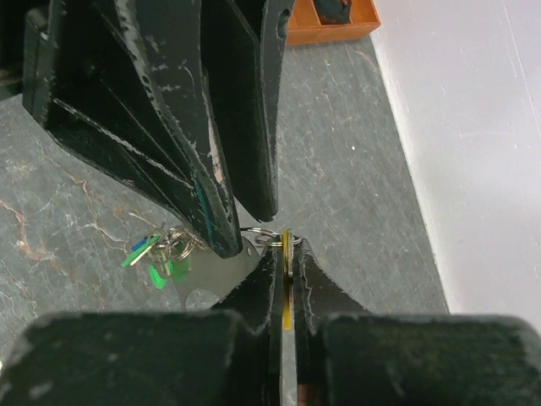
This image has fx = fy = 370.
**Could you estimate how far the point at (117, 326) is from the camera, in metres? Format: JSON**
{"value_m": 0.03}

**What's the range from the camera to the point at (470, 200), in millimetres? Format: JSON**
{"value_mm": 686}

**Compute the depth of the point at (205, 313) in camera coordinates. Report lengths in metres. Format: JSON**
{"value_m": 0.04}

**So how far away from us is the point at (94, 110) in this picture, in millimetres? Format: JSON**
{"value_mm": 116}

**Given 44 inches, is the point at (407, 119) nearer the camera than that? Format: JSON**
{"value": true}

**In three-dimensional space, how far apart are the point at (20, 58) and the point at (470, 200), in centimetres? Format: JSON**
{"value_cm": 74}

